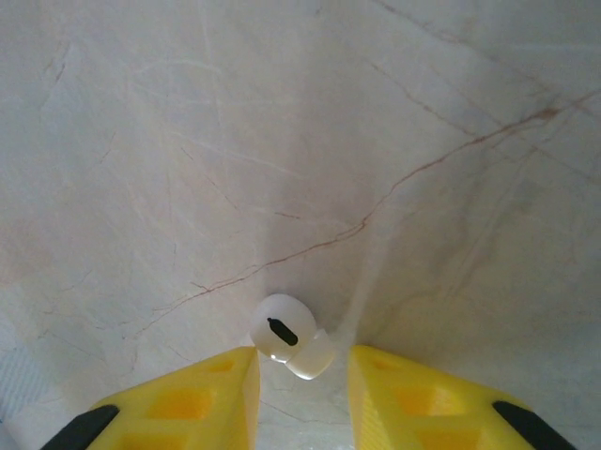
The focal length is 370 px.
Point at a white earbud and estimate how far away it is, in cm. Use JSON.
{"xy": [285, 333], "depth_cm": 9.2}
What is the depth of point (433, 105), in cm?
6.1
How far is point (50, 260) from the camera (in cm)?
17.4
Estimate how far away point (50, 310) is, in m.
0.204
